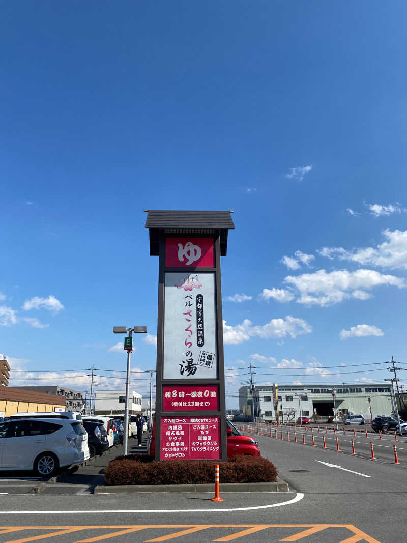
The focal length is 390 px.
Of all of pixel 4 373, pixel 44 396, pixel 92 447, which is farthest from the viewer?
pixel 4 373

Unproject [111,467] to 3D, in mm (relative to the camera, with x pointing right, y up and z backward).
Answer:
(-2414, -5149, -10344)

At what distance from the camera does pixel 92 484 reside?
36.6 ft

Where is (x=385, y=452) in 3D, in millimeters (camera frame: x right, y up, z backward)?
(10183, -10140, -22031)

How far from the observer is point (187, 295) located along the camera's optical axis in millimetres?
12711

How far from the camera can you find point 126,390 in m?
15.4

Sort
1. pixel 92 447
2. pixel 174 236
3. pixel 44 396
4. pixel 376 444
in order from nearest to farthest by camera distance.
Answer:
1. pixel 174 236
2. pixel 92 447
3. pixel 376 444
4. pixel 44 396

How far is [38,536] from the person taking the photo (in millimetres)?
6379

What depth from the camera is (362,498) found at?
945 cm

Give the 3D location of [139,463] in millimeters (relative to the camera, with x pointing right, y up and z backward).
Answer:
(-1716, -5156, -10578)

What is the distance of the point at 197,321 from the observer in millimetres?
12422

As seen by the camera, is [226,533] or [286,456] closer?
[226,533]

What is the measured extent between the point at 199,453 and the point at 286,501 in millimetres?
3007

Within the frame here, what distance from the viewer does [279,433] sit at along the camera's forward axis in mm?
42281

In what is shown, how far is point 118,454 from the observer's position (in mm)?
20328

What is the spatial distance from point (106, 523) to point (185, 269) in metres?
7.61

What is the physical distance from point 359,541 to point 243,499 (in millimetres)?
3593

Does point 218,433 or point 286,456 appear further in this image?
point 286,456

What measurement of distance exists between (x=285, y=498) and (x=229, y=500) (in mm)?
1394

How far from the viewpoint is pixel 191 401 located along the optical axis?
11609mm

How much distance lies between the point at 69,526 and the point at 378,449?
22094 millimetres

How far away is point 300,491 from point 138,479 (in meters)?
4.25

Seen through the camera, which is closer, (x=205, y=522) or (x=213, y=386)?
(x=205, y=522)
